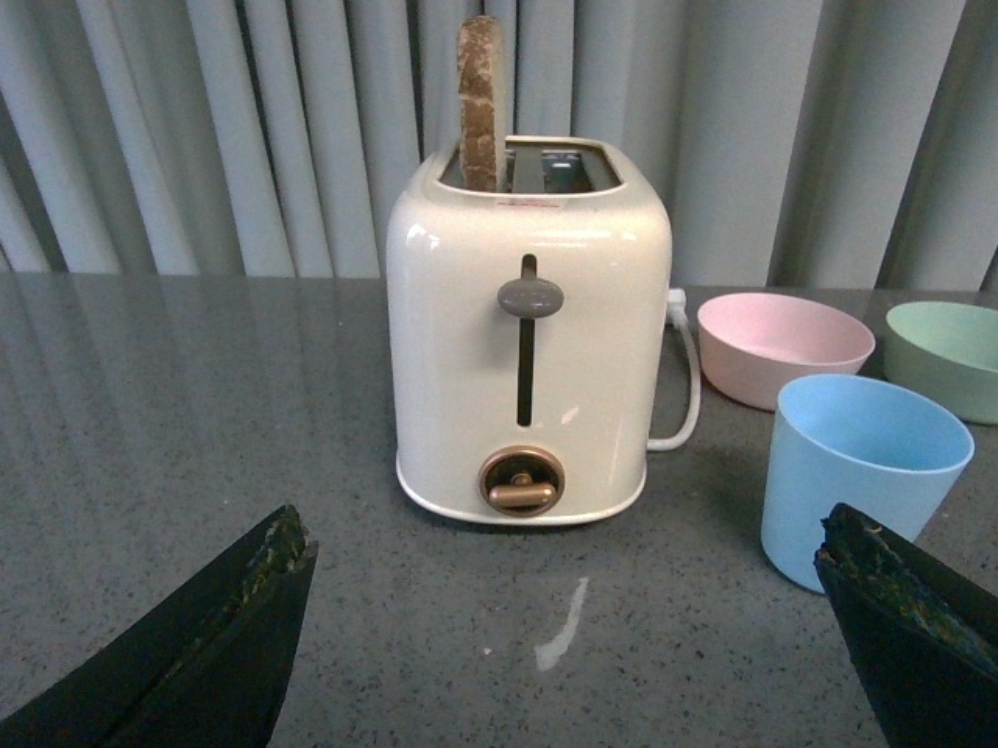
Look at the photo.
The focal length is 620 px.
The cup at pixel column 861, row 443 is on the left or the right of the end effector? Right, no doubt.
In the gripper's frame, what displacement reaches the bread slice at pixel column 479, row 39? It's 0.018 meters to the left, 0.064 meters up and 0.260 meters forward.
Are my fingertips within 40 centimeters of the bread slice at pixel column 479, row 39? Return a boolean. True
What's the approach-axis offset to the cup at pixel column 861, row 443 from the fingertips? Roughly 0.171 meters.
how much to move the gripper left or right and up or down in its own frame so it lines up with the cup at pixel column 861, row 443 To center the cup at pixel column 861, row 443 on the tool axis, the gripper moves 0.170 meters to the right and 0.109 meters down.
